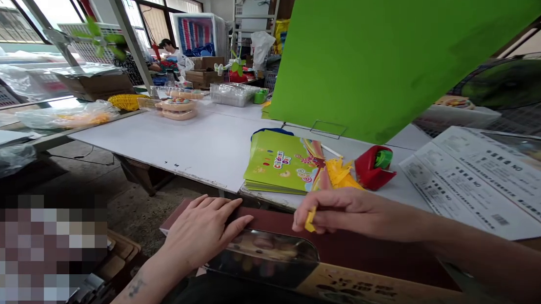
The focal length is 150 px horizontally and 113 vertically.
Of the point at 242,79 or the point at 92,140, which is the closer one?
the point at 92,140

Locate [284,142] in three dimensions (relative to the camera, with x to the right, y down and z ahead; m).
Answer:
(0.055, -0.055, 0.684)

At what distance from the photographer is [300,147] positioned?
2.217ft

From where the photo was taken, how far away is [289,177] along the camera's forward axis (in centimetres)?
50.9

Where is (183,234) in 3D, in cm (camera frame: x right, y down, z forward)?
(-11.6, 14.7, 18.8)

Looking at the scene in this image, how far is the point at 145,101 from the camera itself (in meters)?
0.697

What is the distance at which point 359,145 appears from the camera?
770 mm

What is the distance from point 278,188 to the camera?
0.464 m

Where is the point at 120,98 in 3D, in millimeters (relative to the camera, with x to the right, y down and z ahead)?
(-875, -423, 747)

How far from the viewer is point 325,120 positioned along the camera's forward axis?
81.8cm

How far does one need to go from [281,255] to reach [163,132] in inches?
28.13

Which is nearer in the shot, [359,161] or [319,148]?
[359,161]

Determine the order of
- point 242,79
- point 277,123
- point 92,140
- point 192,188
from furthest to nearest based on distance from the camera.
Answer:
1. point 242,79
2. point 192,188
3. point 277,123
4. point 92,140

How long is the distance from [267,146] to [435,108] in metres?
1.358

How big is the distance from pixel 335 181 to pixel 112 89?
152.9 cm

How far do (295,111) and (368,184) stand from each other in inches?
20.90

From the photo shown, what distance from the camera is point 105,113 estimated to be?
0.627 meters

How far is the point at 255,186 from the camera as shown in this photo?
456 millimetres

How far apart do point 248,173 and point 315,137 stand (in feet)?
1.483

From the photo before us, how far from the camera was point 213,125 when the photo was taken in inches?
29.73

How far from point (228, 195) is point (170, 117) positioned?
635 millimetres

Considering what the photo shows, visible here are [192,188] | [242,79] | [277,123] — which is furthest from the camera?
[242,79]

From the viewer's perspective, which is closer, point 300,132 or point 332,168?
point 332,168
